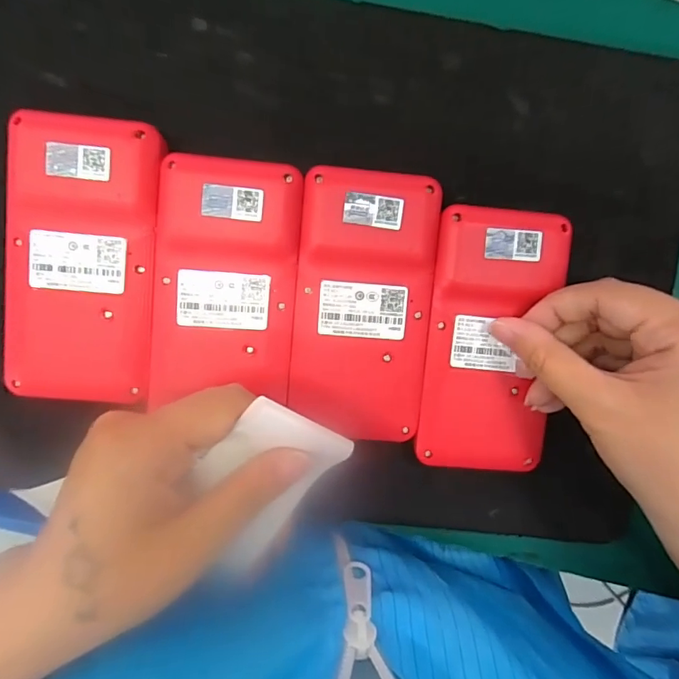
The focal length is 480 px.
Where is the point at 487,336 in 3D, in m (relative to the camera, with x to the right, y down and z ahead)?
(0.069, -0.001, 0.219)

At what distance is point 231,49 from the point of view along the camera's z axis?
0.212 meters

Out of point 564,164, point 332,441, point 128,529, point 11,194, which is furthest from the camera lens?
point 564,164

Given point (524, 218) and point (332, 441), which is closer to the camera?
point (332, 441)

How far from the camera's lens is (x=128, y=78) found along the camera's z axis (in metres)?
0.209

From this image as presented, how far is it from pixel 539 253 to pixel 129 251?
181mm

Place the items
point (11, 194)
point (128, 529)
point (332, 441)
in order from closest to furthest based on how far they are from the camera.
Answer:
1. point (128, 529)
2. point (332, 441)
3. point (11, 194)

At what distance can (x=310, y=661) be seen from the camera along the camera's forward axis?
0.537ft

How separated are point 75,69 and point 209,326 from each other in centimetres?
12.7

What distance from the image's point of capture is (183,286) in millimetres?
211

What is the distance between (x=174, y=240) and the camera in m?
0.209

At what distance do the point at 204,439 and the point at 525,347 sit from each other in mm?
132

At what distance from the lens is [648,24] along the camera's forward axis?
219mm

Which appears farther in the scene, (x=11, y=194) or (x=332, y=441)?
(x=11, y=194)

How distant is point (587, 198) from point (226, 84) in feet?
0.586

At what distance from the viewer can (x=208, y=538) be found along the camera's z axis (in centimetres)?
16.8

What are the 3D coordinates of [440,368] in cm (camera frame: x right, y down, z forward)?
(4.8, 1.3, 22.3)

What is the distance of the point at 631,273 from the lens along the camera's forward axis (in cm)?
23.3

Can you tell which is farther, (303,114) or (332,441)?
(303,114)

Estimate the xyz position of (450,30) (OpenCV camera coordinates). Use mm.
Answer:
(52, -145, 216)

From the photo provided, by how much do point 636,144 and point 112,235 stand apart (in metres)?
0.245

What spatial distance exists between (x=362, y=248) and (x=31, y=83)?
162 mm

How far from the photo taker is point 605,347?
205 mm
